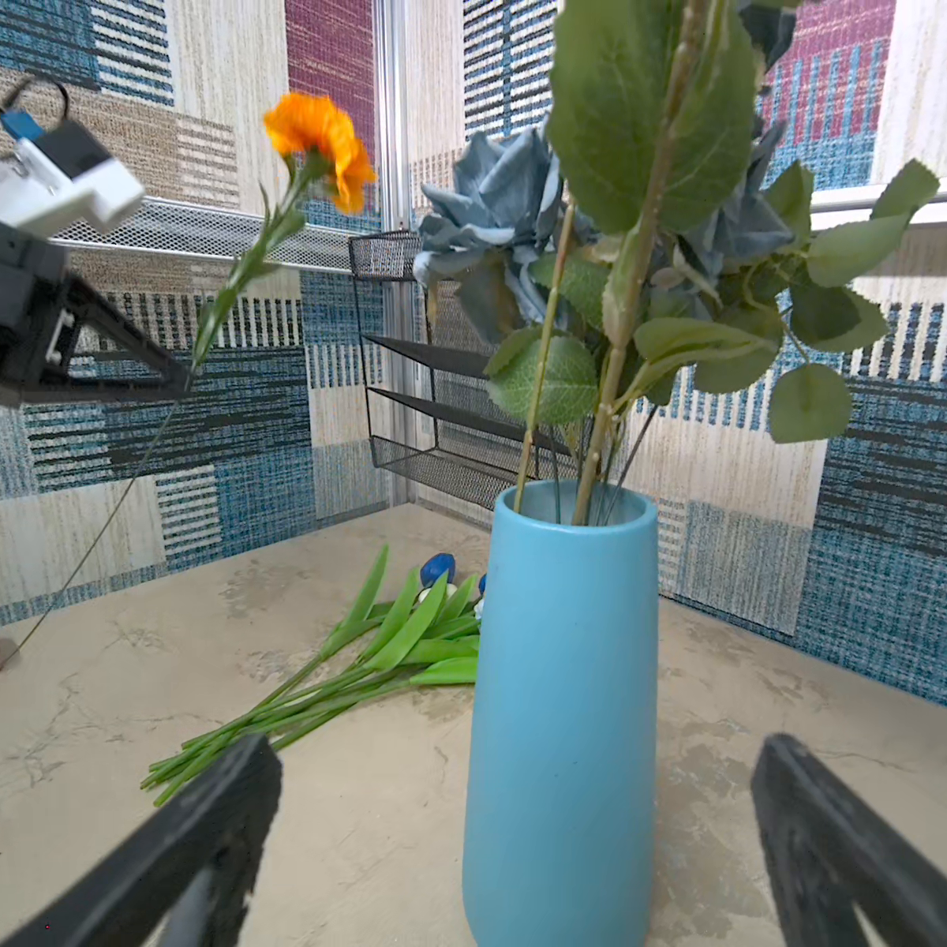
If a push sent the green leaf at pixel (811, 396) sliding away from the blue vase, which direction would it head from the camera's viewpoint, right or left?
right
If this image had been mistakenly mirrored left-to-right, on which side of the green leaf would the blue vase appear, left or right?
right
